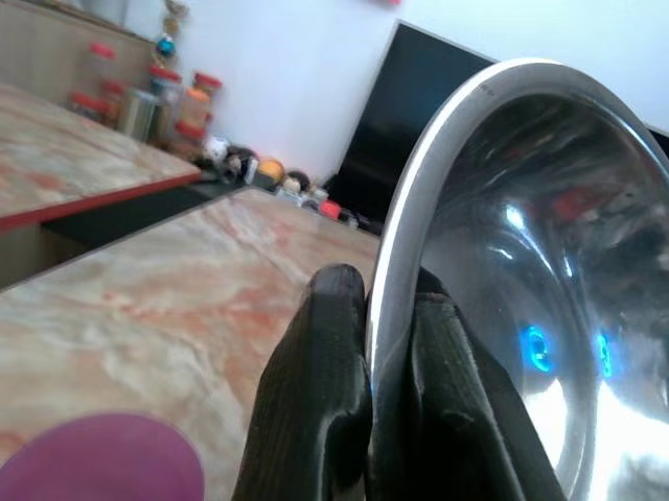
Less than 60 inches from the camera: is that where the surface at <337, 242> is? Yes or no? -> yes
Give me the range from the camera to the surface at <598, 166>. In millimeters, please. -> 141 millimeters from the camera.
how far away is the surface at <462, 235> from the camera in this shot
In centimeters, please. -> It's 14.0 centimeters away.
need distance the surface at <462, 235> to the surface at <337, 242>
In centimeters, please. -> Estimated: 71.2 centimeters.
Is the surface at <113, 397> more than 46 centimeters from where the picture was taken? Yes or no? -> no
